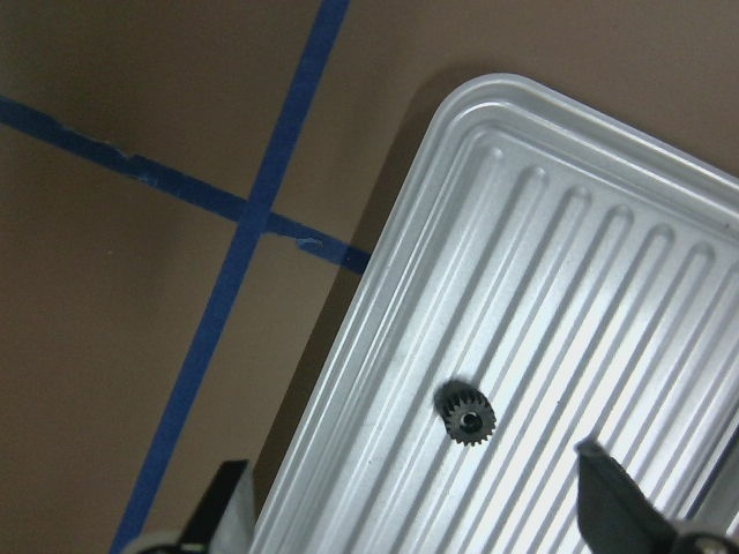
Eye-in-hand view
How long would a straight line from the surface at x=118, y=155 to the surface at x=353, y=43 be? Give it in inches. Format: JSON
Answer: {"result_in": 4.0}
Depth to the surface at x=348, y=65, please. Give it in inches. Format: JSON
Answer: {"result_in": 8.2}
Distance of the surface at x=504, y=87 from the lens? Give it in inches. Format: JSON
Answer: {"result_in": 8.0}
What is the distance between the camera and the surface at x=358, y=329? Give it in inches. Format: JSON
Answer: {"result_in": 8.9}
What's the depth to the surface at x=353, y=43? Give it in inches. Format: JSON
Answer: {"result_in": 8.1}
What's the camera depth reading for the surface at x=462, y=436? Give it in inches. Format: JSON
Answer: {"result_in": 8.8}
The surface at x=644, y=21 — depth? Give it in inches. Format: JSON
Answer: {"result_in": 8.2}
